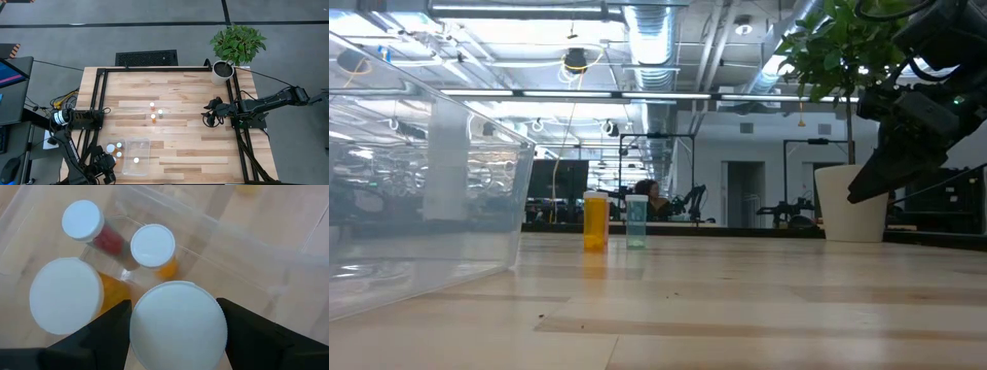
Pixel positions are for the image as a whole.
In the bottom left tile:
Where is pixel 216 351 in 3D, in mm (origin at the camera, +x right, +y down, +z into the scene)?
(22, 31, 89)

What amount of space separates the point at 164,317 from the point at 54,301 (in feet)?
0.22

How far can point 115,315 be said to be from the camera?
8.4 centimetres

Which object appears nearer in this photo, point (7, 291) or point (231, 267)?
point (231, 267)

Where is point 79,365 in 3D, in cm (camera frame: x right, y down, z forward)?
(-2.1, 2.2, 5.0)

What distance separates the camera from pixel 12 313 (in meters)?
0.20

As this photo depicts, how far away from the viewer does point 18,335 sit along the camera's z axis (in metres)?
0.20

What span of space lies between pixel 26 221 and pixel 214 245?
7.71 inches

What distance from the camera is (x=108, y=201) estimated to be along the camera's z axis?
0.20m

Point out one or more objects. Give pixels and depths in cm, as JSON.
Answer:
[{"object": "wide white-capped medicine bottle", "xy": [178, 330], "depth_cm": 9.0}, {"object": "round white cap", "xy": [139, 340], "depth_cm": 9.1}]

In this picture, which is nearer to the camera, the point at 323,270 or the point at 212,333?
the point at 212,333

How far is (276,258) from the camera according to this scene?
175 mm

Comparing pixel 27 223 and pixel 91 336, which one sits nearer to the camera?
pixel 91 336

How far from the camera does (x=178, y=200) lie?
0.19 metres

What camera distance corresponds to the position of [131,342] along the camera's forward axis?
3.61 inches

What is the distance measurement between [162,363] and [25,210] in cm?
22.2

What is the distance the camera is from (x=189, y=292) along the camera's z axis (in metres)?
0.09

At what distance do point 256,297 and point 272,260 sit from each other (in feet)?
0.11
